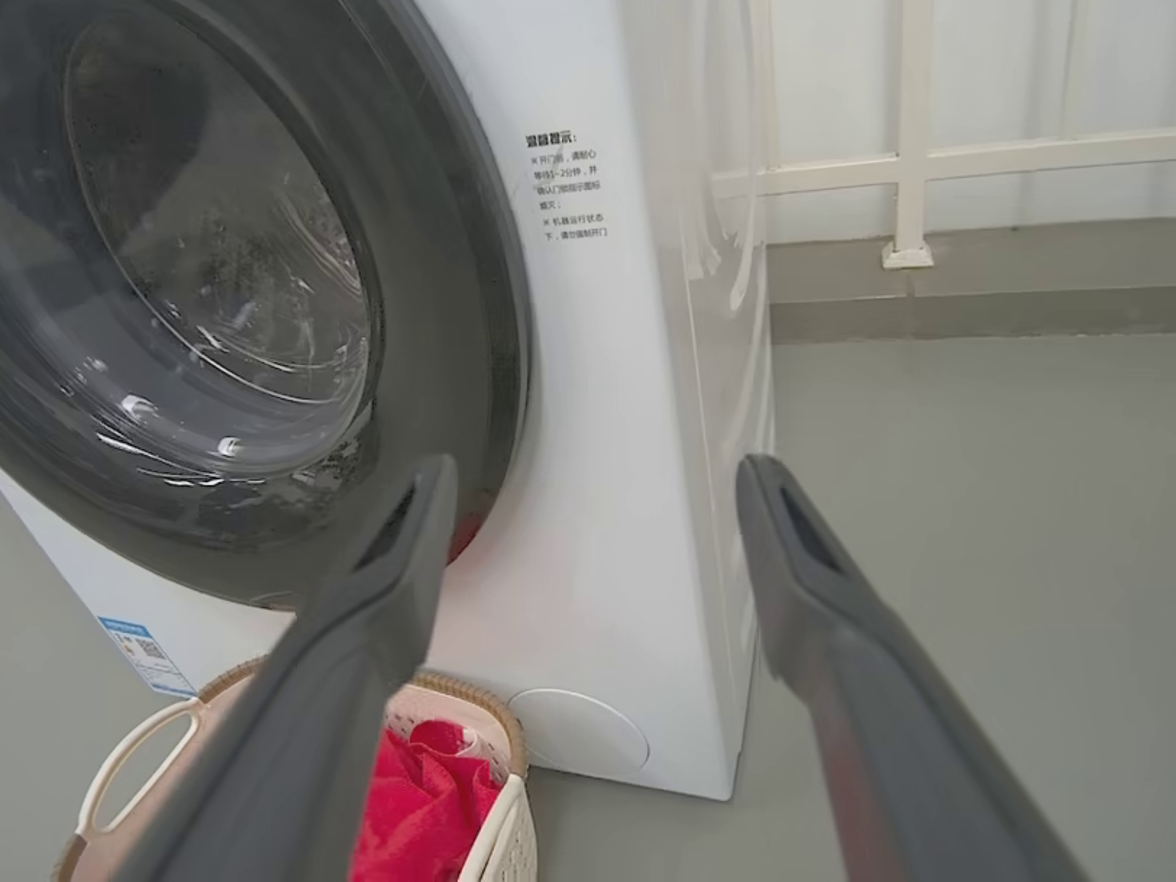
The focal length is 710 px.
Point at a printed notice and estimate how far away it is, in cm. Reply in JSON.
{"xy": [564, 160], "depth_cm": 29.6}
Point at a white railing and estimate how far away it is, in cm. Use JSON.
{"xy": [924, 162], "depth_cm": 107.9}
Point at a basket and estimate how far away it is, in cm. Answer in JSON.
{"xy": [435, 698], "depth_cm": 52.2}
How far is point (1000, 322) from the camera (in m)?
1.034
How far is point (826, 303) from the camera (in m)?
1.094
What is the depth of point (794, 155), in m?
1.164
